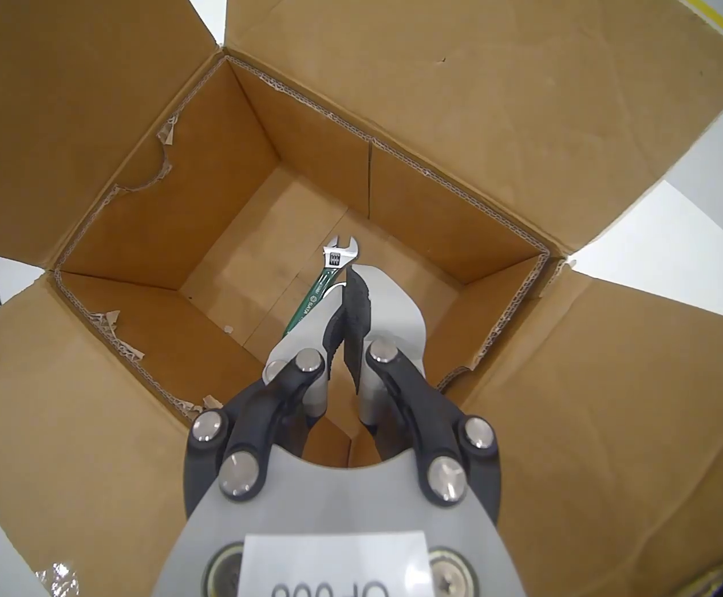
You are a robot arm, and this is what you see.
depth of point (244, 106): 25.3 centimetres.
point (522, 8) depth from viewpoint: 12.8 centimetres.
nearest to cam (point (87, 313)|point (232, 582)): Point (232, 582).
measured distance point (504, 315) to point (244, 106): 29.6 centimetres.
